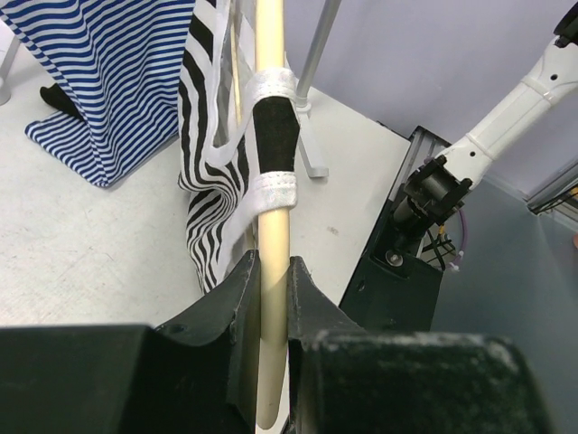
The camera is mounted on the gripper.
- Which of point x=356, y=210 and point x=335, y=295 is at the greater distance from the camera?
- Point x=356, y=210
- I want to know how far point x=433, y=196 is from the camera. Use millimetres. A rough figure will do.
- 495 mm
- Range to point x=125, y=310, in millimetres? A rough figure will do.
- 420 mm
